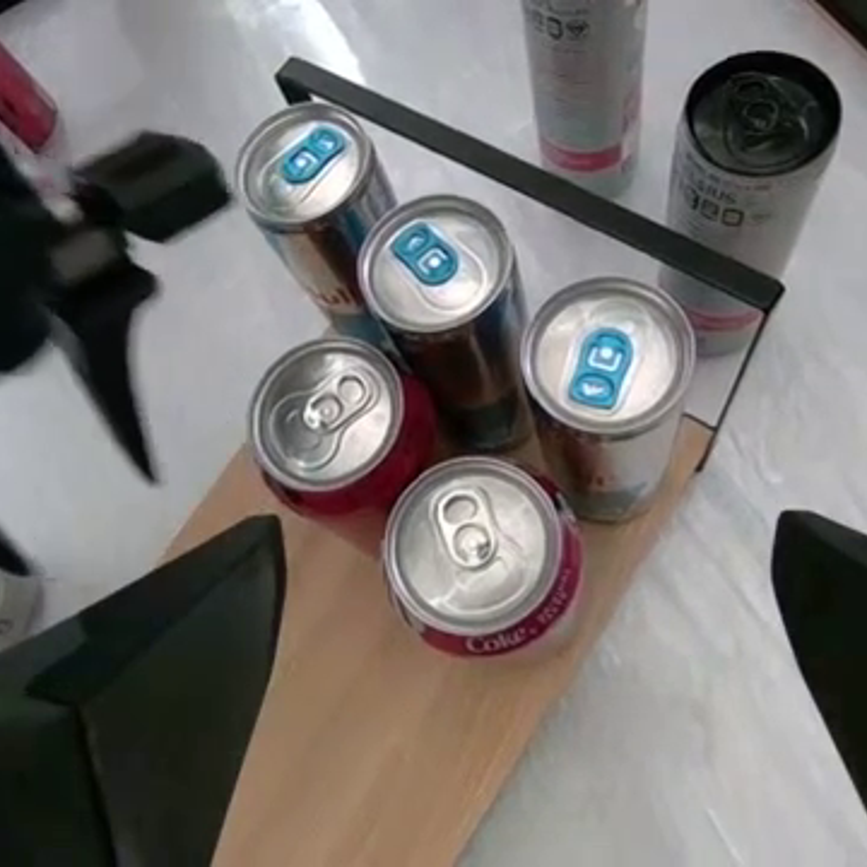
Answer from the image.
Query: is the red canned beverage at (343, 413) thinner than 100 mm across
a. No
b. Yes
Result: b
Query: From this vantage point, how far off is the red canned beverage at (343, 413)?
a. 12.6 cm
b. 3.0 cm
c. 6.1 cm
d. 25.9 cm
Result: d
